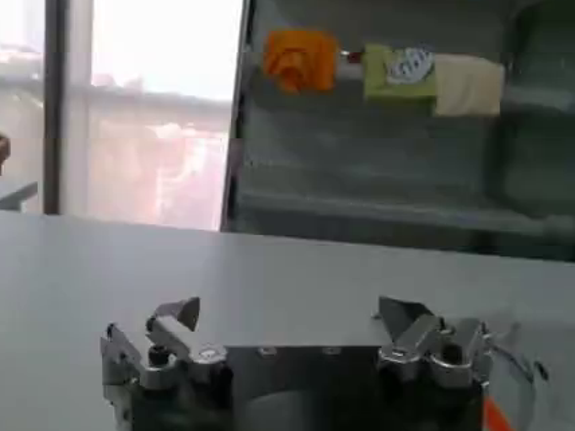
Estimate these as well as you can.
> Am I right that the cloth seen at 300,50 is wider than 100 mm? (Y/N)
Y
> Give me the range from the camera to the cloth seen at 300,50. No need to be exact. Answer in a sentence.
The range from the camera to the cloth seen at 300,50 is 1105 mm.
